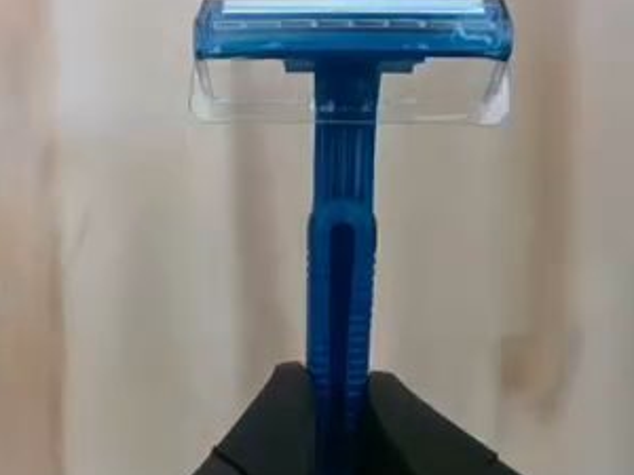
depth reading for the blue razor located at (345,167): 8.9 cm
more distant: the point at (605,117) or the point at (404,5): the point at (605,117)
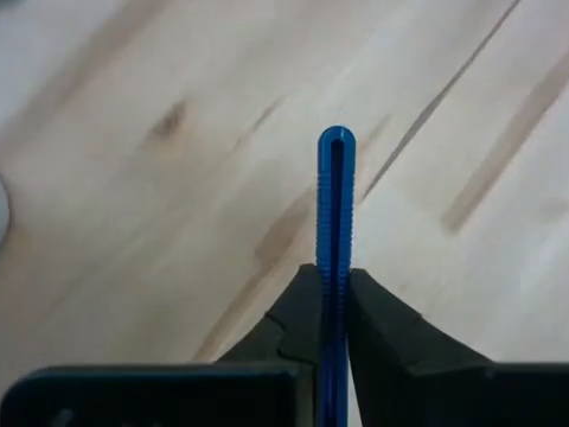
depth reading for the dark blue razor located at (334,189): 9.8 cm
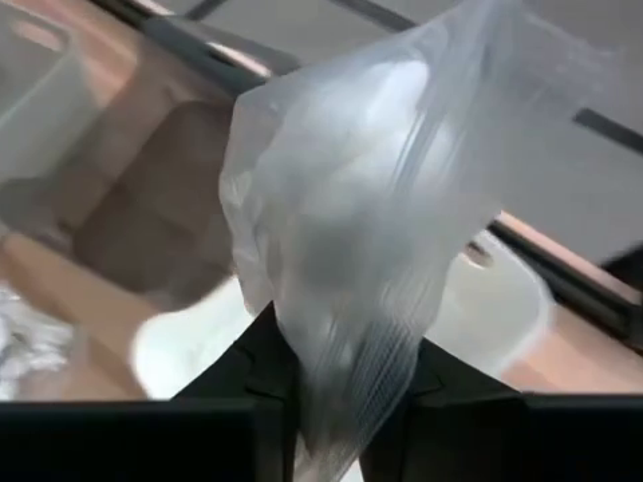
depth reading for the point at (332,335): 7.7 cm
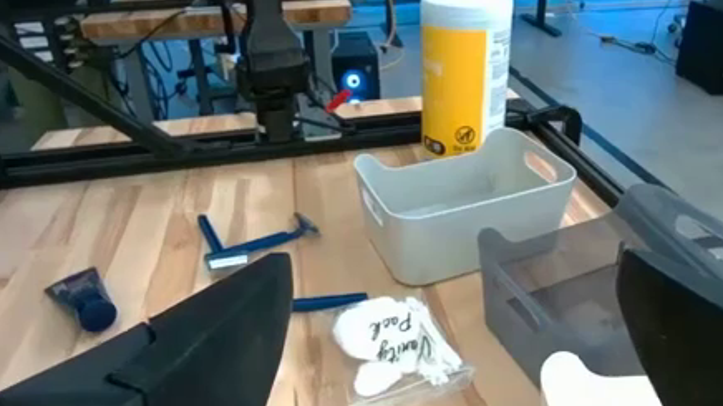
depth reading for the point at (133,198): 68.4 cm
